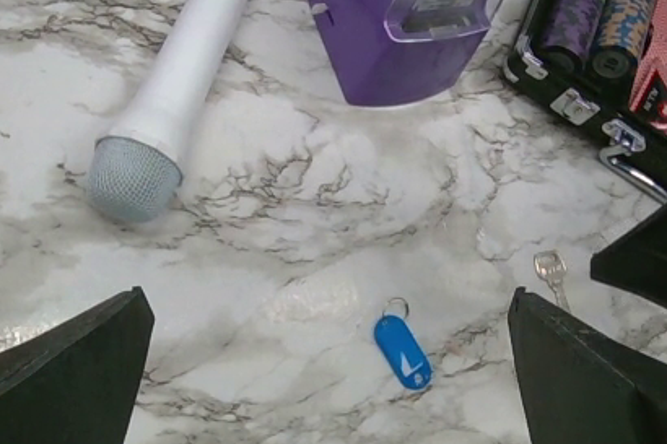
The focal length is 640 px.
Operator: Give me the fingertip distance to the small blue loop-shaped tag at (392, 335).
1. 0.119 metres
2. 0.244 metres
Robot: 2
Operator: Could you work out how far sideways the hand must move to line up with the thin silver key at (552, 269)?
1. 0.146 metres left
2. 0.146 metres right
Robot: 2
